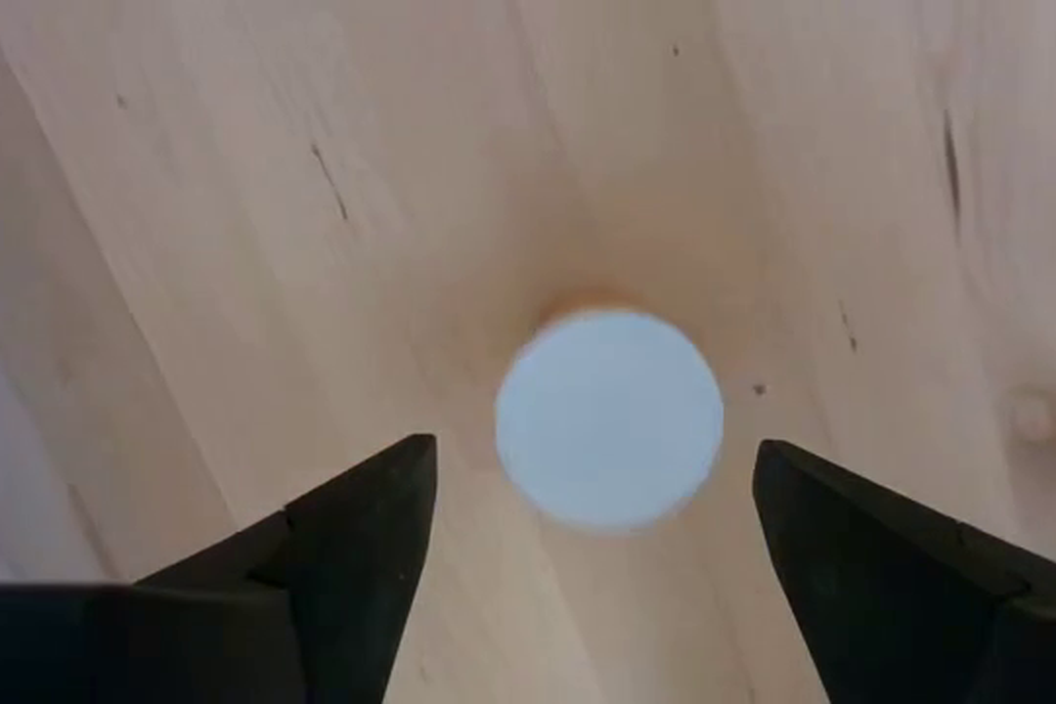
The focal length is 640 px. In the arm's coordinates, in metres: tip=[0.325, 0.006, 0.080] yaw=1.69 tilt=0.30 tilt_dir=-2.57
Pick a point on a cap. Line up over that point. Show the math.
Cap: pixel (609, 415)
Spot straight below the gripper: (602, 455)
Gap right in the picture ≈ 0.002 m
Gap up in the picture ≈ 0.008 m
Picture right, in the arm's axes = (cos(yaw), sin(yaw)) = (cos(1.69), sin(1.69)) = (-0.119, 0.993)
Picture up, in the arm's axes = (-sin(yaw), cos(yaw)) = (-0.993, -0.119)
Move = gap right * picture right + gap up * picture up = 0.002 * (-0.119, 0.993) + 0.008 * (-0.993, -0.119) = (-0.008, 0.001) m
Target = tip + move = (0.325, 0.006) + (-0.008, 0.001) = (0.317, 0.007) m
Length of the move = sqrt((-0.008)^2 + 0.001^2) = 0.008 m
Already lined up (within 0.02 m)? 0.008 < 0.02, so yes
